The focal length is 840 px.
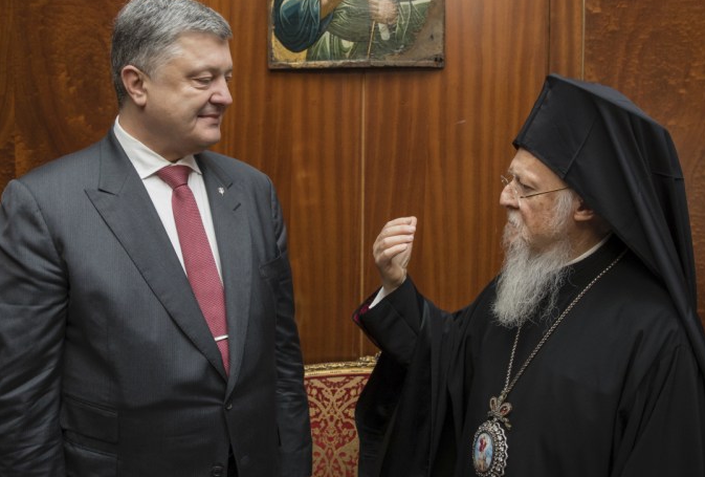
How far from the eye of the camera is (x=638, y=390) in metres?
1.94

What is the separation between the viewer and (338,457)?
3204 millimetres

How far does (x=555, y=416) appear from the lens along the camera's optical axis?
6.79ft

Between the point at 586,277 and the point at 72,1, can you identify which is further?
the point at 72,1

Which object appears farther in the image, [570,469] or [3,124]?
[3,124]

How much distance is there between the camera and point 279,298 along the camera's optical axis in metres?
2.55

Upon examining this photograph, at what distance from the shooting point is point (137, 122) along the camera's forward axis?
2.28 meters

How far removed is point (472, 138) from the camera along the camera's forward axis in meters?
3.59

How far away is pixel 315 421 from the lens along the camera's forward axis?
320 cm

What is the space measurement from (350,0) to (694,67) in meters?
1.43

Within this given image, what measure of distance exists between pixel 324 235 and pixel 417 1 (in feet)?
3.53

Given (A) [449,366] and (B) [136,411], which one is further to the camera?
(A) [449,366]

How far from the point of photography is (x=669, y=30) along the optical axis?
11.1 ft

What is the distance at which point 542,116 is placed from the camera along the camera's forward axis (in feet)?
7.11

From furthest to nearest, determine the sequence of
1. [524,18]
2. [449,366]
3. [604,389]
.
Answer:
1. [524,18]
2. [449,366]
3. [604,389]

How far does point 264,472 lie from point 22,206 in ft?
3.18

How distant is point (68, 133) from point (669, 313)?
9.19ft

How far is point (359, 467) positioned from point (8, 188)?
1.32 metres

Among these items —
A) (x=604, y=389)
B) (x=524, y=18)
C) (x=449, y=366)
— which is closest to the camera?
(x=604, y=389)

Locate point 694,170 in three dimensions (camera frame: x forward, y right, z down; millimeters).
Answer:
(3428, 1402, -280)

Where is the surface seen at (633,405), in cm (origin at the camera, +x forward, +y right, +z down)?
(194, 65, 39)

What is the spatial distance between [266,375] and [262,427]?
14 centimetres

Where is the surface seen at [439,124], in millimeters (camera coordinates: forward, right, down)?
(3594, 374, -491)
